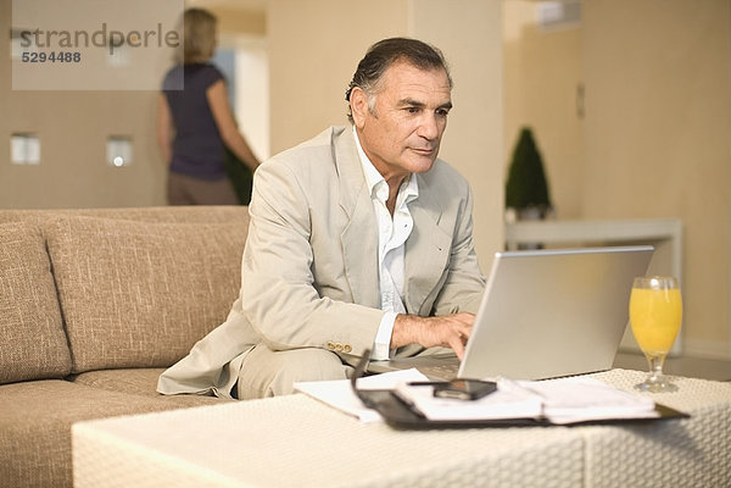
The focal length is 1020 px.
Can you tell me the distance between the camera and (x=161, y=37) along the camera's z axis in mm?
4344

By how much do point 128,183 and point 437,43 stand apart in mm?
1443

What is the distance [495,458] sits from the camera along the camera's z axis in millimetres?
1318

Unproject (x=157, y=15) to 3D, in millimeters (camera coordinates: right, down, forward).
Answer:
(-869, -956, 4270)

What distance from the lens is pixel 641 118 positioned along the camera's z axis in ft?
20.0

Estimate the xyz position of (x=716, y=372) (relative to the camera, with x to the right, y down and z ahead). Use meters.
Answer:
(1.76, 0.65, 5.12)

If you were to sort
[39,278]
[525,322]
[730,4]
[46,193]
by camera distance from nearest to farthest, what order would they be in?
[525,322] → [39,278] → [46,193] → [730,4]

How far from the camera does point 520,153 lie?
7.15 m

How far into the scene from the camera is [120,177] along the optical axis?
14.2 ft

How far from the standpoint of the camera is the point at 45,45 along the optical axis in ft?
13.0

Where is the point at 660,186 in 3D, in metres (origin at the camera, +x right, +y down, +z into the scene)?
(1.74, -0.34, 5.99)

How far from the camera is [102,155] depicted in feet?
14.0

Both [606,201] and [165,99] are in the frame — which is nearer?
[165,99]

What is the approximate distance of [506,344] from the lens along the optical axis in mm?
1716

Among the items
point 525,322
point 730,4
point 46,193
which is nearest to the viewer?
point 525,322

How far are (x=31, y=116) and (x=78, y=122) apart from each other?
209 mm

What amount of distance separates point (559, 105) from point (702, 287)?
9.30 feet

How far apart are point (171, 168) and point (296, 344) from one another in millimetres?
2483

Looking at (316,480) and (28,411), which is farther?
(28,411)

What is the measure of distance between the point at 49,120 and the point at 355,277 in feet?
7.19

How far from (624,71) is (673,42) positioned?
368 mm

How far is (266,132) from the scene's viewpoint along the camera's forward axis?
403 inches

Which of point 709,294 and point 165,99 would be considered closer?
point 165,99
